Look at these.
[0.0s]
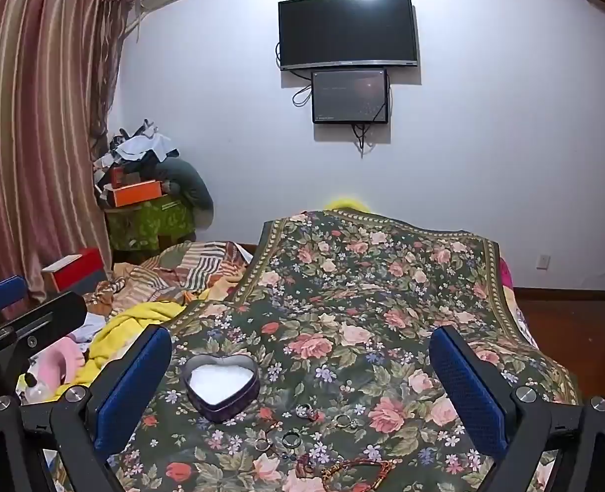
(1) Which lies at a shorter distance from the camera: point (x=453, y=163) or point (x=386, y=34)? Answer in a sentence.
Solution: Point (x=386, y=34) is closer to the camera.
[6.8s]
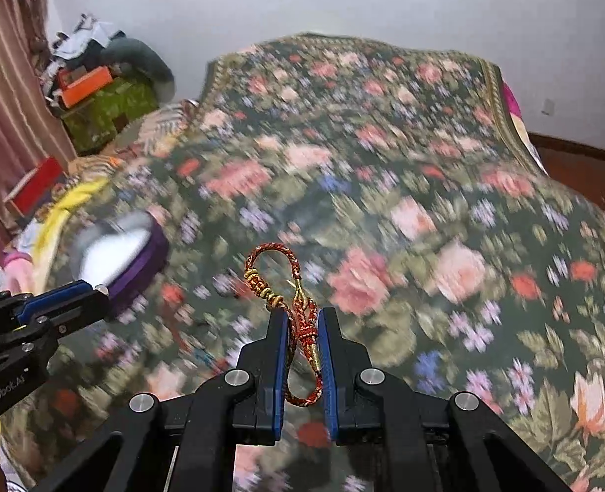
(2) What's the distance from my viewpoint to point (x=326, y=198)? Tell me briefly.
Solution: Approximately 0.25 m.
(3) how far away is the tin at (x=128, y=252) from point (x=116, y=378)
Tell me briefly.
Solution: Close to 0.11 m.
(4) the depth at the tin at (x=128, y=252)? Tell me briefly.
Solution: 0.23 m or so.
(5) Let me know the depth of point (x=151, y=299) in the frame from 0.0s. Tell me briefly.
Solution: 0.89 m, roughly.
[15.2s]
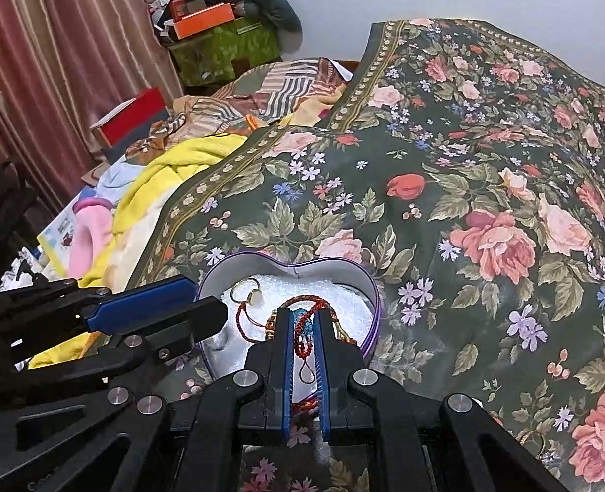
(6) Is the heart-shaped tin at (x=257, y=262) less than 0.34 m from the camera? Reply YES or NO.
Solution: YES
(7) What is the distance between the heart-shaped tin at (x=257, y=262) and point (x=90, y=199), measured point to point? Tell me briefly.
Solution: Straight line: 0.53 m.
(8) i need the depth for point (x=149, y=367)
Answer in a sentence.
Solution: Point (x=149, y=367) sits about 0.09 m away.
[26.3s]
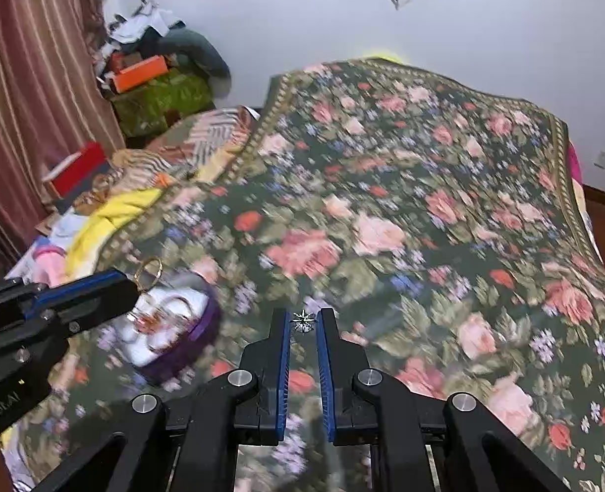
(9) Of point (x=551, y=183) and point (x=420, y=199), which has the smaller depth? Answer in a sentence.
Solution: Point (x=420, y=199) is nearer.
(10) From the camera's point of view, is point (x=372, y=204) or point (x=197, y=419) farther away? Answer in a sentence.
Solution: That's point (x=372, y=204).
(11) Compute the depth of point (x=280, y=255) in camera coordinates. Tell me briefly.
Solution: Roughly 0.27 m.
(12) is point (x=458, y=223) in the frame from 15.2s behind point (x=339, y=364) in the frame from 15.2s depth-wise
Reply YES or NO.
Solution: YES
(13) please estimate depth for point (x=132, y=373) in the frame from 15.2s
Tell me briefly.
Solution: 0.08 m, roughly.
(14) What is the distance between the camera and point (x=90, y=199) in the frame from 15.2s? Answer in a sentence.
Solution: It's 0.50 m away.
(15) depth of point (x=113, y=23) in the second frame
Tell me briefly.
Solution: About 1.10 m.
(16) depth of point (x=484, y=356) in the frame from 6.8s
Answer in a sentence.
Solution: I'd say 0.13 m.
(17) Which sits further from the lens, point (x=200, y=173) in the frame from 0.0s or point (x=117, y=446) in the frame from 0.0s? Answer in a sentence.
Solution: It's point (x=200, y=173) in the frame from 0.0s.
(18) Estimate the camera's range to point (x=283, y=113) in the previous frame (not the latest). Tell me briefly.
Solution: 0.82 m from the camera.
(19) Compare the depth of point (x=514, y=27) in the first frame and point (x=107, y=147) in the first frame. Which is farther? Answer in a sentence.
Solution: Point (x=107, y=147) in the first frame is deeper.
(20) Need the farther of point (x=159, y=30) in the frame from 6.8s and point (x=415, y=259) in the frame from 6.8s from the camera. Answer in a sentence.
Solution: Point (x=159, y=30) in the frame from 6.8s sits farther back.
